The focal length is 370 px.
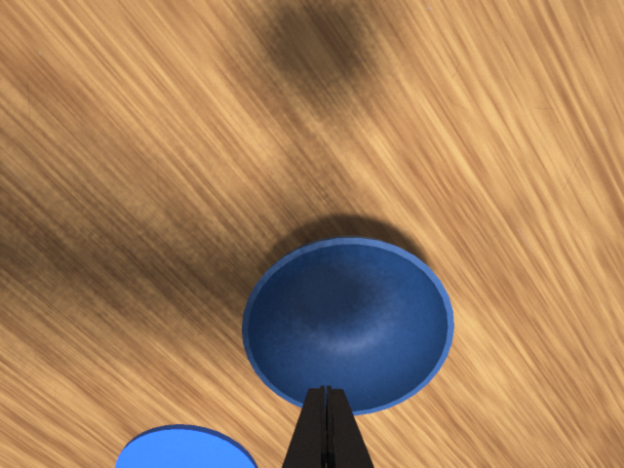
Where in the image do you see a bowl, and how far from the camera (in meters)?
(348,323), 0.206 meters

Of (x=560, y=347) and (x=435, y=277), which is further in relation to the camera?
(x=560, y=347)

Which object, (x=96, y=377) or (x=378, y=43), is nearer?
(x=378, y=43)

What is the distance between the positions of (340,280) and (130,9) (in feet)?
0.518

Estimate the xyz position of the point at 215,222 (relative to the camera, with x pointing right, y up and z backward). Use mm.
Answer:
(-50, 6, -190)

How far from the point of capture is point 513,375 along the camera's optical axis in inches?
8.78

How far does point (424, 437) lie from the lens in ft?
0.793

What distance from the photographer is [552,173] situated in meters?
0.179

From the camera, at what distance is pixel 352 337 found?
0.687 ft

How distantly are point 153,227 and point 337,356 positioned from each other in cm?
12.4

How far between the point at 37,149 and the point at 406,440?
10.73 inches

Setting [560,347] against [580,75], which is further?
[560,347]

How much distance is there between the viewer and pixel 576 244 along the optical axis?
0.192m

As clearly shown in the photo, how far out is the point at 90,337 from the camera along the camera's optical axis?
0.216m

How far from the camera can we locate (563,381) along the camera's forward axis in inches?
8.83

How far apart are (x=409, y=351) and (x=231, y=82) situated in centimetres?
16.2

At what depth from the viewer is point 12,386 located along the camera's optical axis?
0.230 meters

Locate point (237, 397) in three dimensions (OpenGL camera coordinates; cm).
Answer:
(-4.7, -10.3, -23.1)
